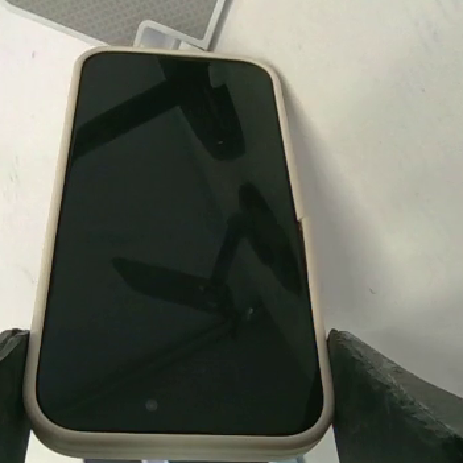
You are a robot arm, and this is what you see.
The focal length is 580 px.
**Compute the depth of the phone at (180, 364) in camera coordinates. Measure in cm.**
13.3cm.

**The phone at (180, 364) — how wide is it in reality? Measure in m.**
0.069m.

